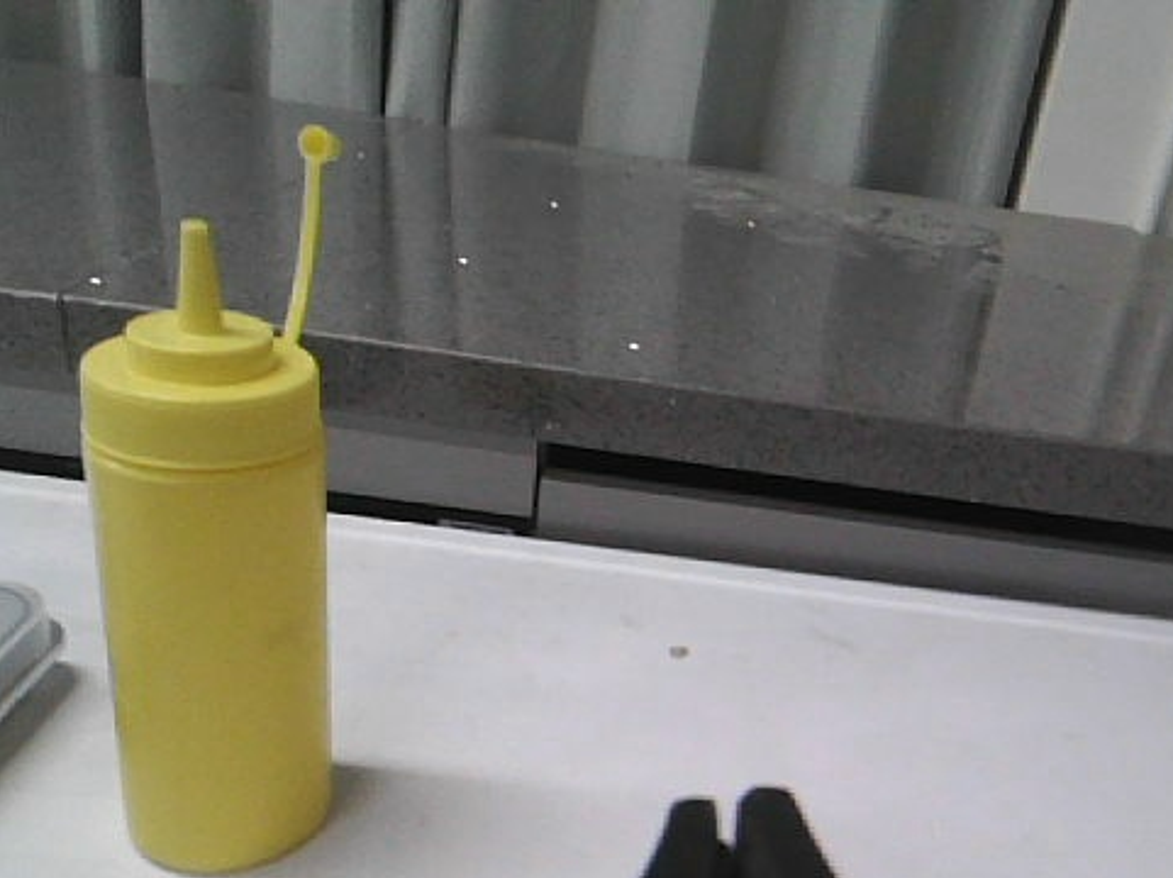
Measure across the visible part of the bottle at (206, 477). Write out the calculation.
Actual span ≈ 19.1 cm
Opposite edges: (202, 872), (210, 233)
Span in pixels = √((210 − 202)² + (872 − 233)²) = 639 px
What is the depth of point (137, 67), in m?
1.116
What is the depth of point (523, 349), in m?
0.581
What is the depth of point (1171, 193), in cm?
109.8
